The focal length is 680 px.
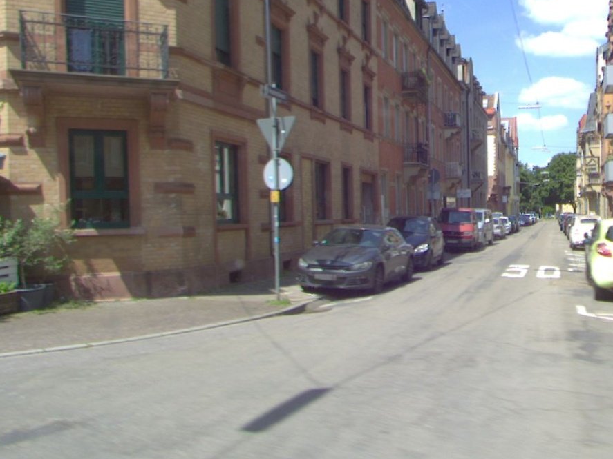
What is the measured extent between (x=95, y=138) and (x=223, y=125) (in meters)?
2.72

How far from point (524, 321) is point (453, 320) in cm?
107

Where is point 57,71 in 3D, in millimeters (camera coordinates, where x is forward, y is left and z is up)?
(13728, 4468, 2820)

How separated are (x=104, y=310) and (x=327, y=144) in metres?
11.9

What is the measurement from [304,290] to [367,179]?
1341cm

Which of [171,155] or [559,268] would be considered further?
[559,268]

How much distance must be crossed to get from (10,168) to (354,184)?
13954mm

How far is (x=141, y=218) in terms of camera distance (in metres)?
14.1

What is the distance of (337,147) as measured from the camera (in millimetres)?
23860

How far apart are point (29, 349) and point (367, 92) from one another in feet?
67.8

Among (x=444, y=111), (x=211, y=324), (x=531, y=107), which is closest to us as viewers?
(x=211, y=324)

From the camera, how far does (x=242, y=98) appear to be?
16793mm

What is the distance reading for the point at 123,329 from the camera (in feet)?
36.1

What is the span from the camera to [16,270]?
512 inches

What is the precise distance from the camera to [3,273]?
13.1 meters

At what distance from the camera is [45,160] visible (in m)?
13.7

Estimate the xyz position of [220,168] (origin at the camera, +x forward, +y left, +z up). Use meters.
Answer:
(17.20, 2.00, 1.43)

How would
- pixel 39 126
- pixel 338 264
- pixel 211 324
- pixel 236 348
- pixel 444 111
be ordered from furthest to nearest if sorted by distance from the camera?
pixel 444 111, pixel 338 264, pixel 39 126, pixel 211 324, pixel 236 348

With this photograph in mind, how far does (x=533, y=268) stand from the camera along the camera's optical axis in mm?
19025

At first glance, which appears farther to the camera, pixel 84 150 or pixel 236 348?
pixel 84 150

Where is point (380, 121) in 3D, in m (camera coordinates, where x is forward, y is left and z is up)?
(29.41, -3.23, 4.53)

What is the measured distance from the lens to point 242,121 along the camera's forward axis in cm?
1680

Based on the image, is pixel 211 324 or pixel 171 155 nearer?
pixel 211 324
